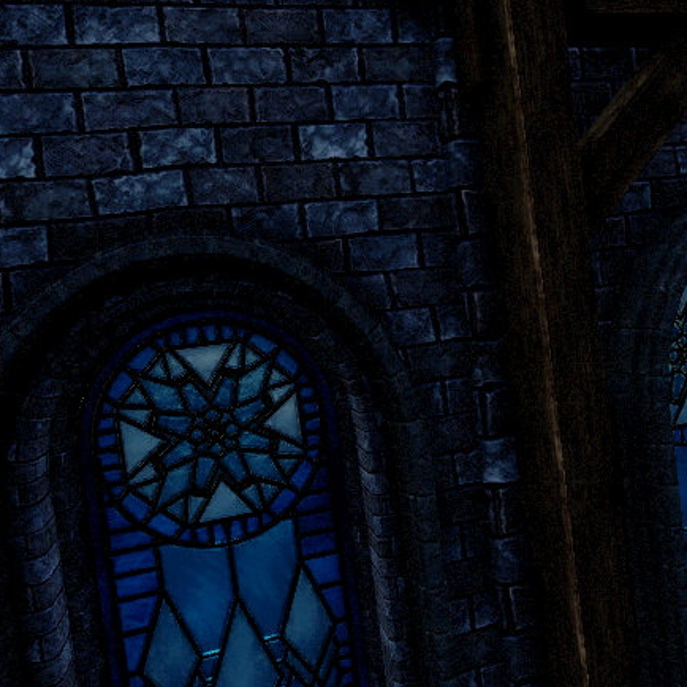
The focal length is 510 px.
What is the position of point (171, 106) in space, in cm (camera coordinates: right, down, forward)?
(-75, -103, 216)

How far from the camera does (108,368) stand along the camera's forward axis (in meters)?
2.49

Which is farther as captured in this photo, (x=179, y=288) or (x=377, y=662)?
(x=377, y=662)

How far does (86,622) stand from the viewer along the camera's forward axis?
2.40 metres

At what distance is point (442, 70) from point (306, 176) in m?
0.85

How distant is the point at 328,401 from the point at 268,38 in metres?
1.79

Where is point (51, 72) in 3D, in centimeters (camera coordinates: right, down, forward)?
(-121, -113, 204)

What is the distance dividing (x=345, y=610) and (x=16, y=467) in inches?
71.6

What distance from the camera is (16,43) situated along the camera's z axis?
2010 millimetres

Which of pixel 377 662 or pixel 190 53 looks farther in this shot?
pixel 377 662

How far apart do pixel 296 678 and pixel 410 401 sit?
5.70 feet

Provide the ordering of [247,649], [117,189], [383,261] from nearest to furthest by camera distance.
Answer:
[117,189], [383,261], [247,649]

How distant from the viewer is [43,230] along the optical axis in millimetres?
2048

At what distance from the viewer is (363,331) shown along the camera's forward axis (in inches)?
82.7

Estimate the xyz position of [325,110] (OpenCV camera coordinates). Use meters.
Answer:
(-0.09, -1.09, 2.33)

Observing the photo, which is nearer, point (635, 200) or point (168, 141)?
point (168, 141)

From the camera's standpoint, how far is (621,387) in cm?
263

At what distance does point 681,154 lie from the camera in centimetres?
282

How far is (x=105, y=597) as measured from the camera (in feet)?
8.21

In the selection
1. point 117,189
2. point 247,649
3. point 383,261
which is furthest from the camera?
point 247,649

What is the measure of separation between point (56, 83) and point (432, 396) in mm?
2148

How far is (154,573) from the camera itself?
2.56 meters

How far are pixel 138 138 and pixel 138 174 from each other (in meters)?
0.16
